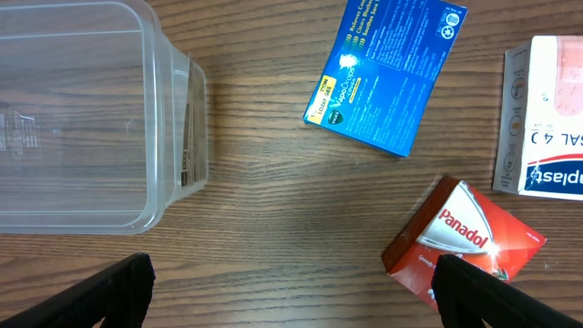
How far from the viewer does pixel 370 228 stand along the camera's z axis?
0.813 feet

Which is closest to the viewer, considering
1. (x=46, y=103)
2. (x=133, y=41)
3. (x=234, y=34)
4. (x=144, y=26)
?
(x=144, y=26)

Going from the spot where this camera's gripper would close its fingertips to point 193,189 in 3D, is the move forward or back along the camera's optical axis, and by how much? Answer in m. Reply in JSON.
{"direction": "forward", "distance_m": 0.129}

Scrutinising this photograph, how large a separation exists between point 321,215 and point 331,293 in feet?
0.227

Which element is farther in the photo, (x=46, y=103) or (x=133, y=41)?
(x=46, y=103)

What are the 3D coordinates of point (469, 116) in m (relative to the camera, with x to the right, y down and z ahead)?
(0.144, -0.037, 0.234)

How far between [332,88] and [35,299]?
35.0cm

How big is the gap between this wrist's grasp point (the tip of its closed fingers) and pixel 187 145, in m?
0.139

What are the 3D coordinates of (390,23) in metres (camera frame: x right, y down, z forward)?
(0.072, -0.099, 0.209)

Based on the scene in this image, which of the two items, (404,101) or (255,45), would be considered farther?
(255,45)

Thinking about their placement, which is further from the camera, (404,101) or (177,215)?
(177,215)

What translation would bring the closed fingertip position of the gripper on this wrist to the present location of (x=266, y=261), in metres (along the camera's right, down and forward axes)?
(-0.020, 0.052, 0.166)

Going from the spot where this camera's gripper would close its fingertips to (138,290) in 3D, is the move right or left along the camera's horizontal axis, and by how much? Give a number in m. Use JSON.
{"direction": "left", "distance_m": 0.045}

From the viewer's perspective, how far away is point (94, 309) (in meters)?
0.069

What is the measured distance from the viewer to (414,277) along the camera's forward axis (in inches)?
8.38

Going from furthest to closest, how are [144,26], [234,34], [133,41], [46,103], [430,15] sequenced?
[46,103], [234,34], [133,41], [430,15], [144,26]

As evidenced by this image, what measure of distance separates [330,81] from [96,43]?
0.206 m

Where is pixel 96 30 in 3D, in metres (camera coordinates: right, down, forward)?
(-0.127, -0.087, 0.192)

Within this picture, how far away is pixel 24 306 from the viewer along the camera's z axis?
0.293m

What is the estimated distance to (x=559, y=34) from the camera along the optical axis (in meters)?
0.223

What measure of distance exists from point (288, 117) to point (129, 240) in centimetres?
18.7

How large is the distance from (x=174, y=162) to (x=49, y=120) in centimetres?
18.5

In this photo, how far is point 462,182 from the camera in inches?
8.21

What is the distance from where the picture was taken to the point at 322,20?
24.4 cm

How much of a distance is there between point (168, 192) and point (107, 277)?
10.6 cm

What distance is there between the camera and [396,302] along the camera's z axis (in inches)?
9.78

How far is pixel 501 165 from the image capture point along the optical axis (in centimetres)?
22.4
